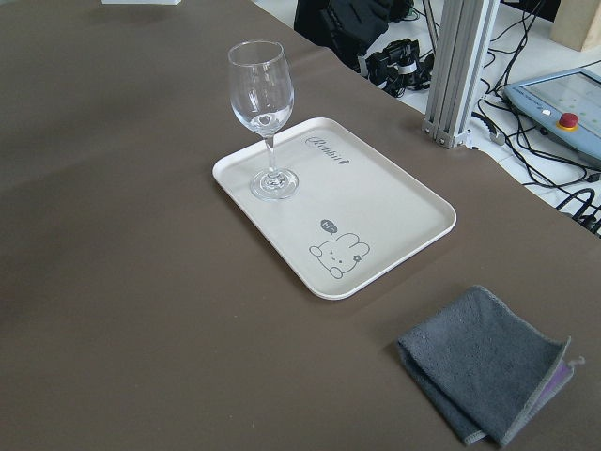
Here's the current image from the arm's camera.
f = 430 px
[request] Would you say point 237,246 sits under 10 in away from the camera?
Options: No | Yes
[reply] No
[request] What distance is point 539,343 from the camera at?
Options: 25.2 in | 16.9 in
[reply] 16.9 in
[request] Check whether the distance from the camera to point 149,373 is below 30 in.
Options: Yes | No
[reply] Yes
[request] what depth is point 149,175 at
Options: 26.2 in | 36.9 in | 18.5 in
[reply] 26.2 in
